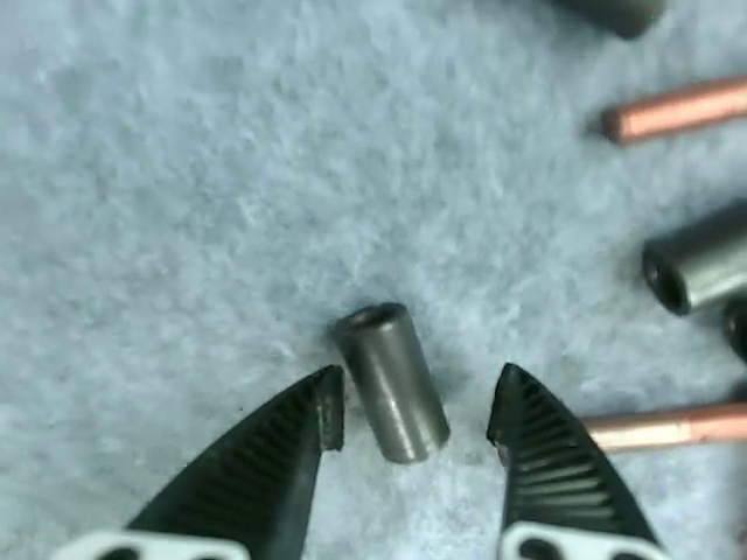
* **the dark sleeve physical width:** 0.7 inches
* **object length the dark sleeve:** 1.5 inches
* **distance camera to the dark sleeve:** 4.6 inches
